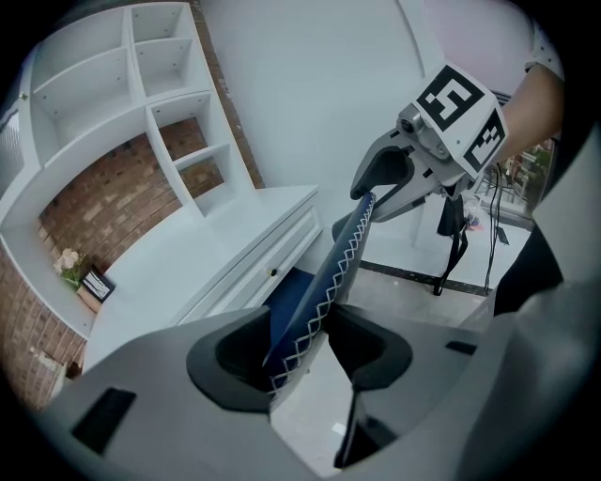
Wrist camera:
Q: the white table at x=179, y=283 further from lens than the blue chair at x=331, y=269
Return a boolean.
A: True
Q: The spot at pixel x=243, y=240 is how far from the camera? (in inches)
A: 12.1 in
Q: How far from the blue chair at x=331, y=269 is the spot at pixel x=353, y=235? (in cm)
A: 4.2 cm
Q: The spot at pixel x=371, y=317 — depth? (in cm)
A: 7.5 cm
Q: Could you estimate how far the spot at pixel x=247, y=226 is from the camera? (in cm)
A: 35.7 cm
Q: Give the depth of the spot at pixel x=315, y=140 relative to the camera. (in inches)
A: 26.1 in
